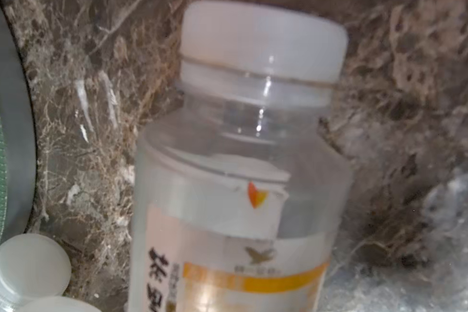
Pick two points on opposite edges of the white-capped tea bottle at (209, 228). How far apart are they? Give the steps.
True size ≈ 5.0 cm
Opposite edges: (131, 224), (335, 236)
Size in pixels = sqrt((335 - 131)^2 + (236 - 224)^2) = 204 px
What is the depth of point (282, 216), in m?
0.066
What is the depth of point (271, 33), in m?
0.062
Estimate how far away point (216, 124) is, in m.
0.071
